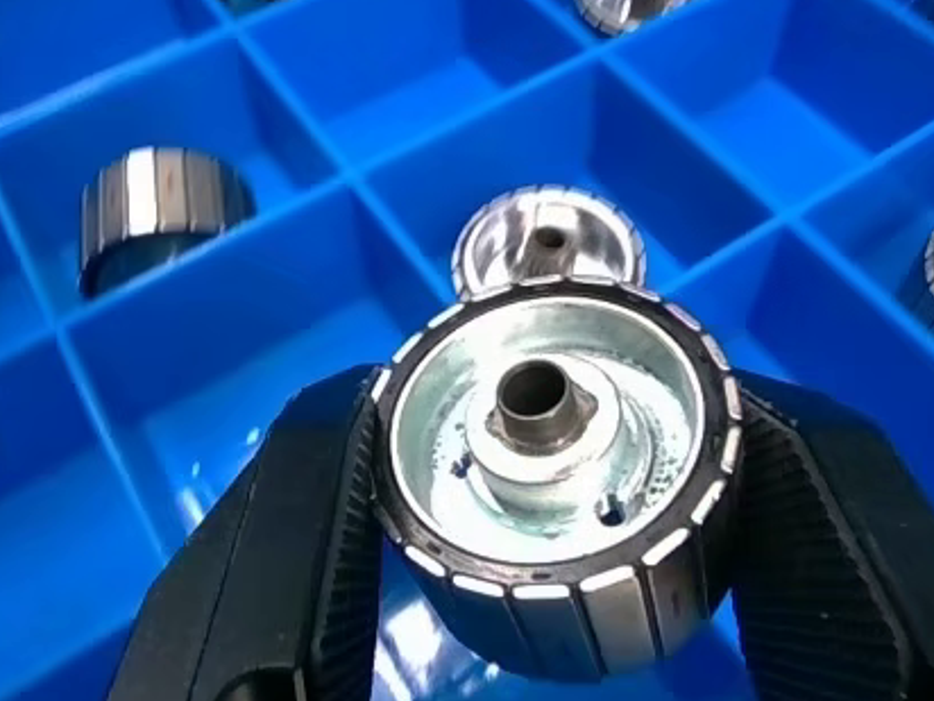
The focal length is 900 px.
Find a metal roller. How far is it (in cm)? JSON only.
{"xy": [558, 445], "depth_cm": 8.2}
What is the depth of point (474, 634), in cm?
8.5
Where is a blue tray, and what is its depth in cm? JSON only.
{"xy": [785, 132], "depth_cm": 22.1}
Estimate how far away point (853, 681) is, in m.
0.065
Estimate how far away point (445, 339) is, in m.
0.094
